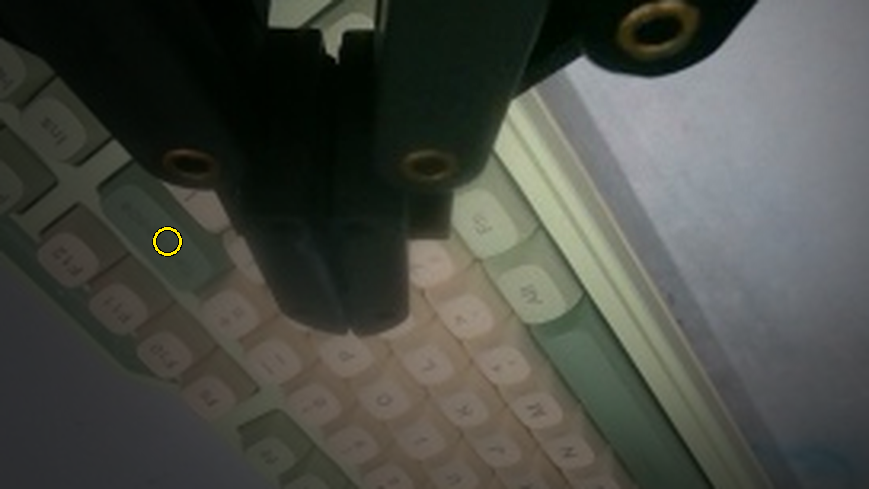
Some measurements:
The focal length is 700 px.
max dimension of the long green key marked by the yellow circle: 36 millimeters
